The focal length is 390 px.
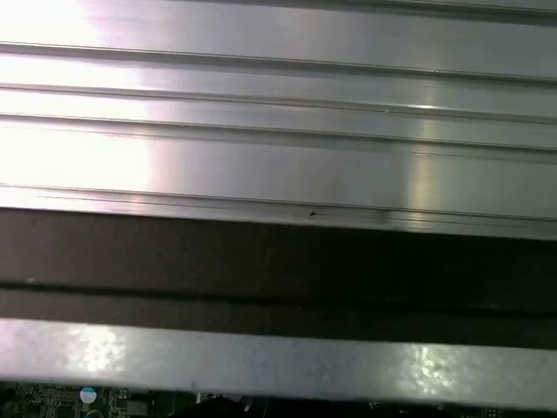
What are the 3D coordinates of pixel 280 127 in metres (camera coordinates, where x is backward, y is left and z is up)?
(-0.214, -0.001, 0.045)

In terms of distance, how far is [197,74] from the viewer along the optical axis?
21.3 cm

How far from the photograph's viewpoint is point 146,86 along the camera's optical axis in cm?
21.3

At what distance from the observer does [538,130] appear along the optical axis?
0.694ft

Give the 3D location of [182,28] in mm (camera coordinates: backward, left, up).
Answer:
(-214, 52, 98)

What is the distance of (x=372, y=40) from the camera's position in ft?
0.699

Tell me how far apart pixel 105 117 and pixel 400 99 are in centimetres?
16.1

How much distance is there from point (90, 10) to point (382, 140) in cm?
17.5

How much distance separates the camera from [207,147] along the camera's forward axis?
21.6cm

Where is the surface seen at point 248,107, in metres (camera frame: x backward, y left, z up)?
(-0.214, 0.016, 0.055)

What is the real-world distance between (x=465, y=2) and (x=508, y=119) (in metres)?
0.068

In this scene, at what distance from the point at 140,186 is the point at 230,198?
0.164ft

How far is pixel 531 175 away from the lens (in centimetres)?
21.1

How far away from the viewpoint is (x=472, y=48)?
212 mm

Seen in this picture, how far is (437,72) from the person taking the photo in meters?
0.211

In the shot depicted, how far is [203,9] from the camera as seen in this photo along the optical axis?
0.214 meters

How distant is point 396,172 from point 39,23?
8.31 inches

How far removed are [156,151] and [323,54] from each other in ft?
0.347
